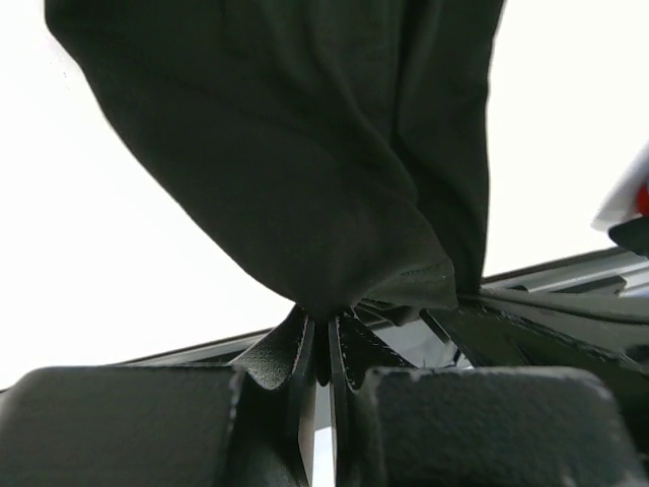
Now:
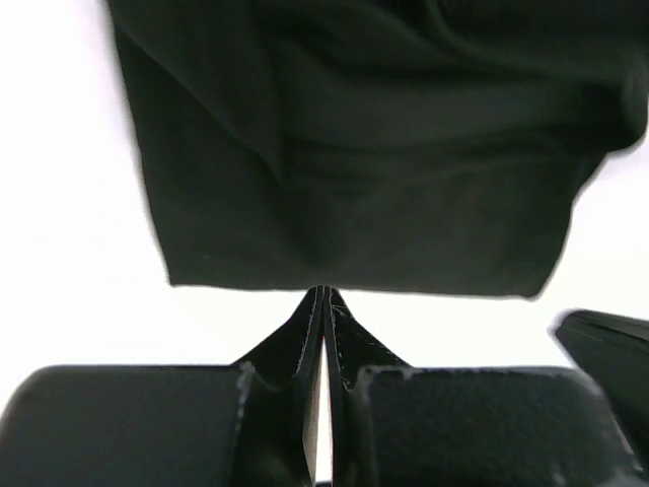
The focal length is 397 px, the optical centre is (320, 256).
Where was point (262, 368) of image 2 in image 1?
on the gripper
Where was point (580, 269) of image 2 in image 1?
out of view
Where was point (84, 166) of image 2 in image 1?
out of view
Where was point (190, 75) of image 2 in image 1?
moved
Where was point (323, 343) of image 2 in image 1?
on the gripper
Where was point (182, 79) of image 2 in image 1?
moved
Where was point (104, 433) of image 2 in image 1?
on the gripper
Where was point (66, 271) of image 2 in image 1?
out of view
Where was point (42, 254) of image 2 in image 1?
out of view
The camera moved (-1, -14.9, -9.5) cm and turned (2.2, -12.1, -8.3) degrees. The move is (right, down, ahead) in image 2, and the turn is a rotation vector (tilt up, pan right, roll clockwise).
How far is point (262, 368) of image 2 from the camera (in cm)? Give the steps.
Match in image 1: it moves with the camera, so can't triangulate
Depth by eye: about 7.5 cm
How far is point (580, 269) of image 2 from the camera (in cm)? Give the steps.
Match in image 1: out of view, so can't triangulate
Depth by eye: about 21.6 cm
